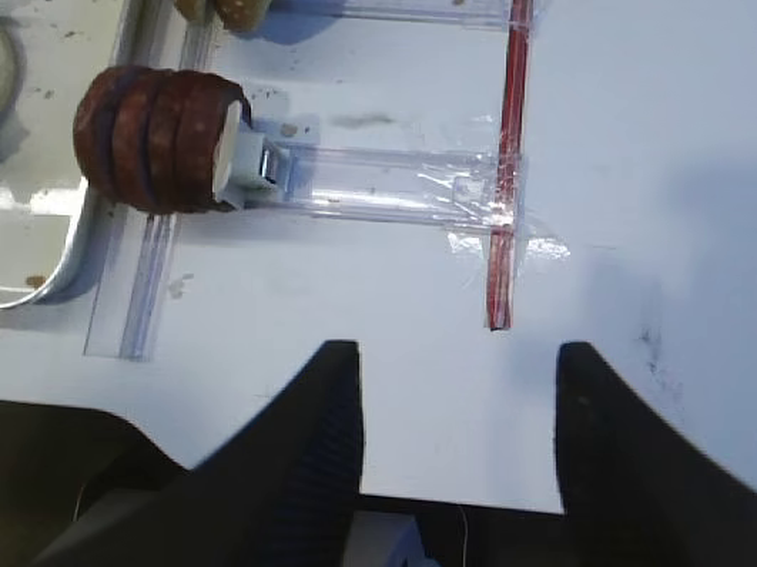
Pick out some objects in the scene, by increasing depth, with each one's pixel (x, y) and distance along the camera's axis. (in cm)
brown sausage patty stack: [147, 140]; 28.8 cm
clear plastic strip: [449, 191]; 34.0 cm

